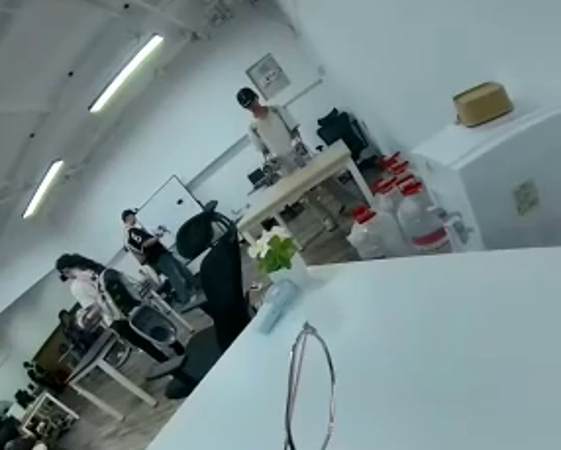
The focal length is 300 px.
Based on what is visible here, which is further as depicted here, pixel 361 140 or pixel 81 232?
pixel 81 232

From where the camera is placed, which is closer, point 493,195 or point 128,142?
point 493,195

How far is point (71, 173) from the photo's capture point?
17.205ft

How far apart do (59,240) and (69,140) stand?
2.046 metres

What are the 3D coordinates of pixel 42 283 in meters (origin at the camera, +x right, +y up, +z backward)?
(-4.423, -0.831, -4.723)

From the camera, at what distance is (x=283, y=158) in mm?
3089

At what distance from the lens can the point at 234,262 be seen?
1.345 meters

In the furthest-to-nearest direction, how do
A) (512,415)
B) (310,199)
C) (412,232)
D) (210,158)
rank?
1. (210,158)
2. (310,199)
3. (412,232)
4. (512,415)

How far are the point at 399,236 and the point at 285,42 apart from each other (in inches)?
160.56

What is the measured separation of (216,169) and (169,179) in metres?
0.850

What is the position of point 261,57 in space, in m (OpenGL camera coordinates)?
(-0.304, 2.593, -4.596)

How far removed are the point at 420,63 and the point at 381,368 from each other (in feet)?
4.087

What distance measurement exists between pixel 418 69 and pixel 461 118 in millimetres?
744

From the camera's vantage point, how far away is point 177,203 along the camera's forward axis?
5.276 m

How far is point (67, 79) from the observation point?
354.7cm

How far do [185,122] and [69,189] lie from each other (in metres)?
2.665

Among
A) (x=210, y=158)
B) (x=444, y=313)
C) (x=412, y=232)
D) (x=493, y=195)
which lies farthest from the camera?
(x=210, y=158)

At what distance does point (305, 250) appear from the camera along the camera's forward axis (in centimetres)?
335.1

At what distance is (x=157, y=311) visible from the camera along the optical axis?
8.742 ft

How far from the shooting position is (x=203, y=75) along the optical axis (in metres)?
4.722

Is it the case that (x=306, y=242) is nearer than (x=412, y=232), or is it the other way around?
(x=412, y=232)

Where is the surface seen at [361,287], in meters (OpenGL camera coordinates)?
(0.149, -0.111, -0.524)

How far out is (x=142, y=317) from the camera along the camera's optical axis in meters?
2.495
